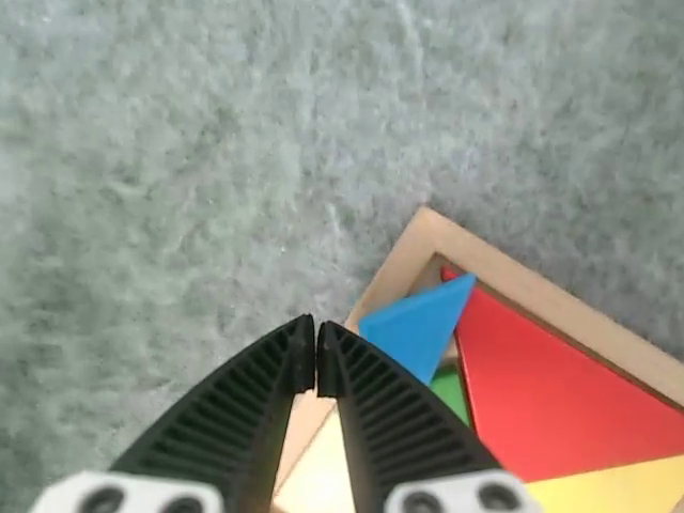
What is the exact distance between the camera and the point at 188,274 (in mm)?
152

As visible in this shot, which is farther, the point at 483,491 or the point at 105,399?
the point at 105,399

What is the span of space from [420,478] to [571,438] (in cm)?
8.3

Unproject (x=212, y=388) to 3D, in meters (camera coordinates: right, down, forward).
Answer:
(-0.028, 0.026, 0.096)

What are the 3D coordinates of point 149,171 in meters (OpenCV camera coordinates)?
(-0.063, -0.026, 0.149)

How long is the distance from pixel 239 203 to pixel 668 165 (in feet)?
0.415

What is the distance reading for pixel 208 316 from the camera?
15.3cm

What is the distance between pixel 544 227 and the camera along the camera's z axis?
144 millimetres

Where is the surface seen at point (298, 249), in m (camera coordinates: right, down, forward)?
(-0.017, -0.002, 0.149)

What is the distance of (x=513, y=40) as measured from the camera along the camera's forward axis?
0.139 m

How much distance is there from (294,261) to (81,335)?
2.88 inches

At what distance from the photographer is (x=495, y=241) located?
14.5 centimetres

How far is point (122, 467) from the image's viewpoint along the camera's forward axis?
3.05 inches

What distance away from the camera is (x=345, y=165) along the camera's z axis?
14.5 cm

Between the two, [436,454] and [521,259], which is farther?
[521,259]

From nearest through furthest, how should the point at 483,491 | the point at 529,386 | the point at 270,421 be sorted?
the point at 483,491
the point at 270,421
the point at 529,386

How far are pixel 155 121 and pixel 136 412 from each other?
0.093 m

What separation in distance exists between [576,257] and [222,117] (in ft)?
0.374

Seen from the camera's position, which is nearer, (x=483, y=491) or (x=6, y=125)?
(x=483, y=491)

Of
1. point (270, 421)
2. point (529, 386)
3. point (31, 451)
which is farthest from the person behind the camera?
point (31, 451)

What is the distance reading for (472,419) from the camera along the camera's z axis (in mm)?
144

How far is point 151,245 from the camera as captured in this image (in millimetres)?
151
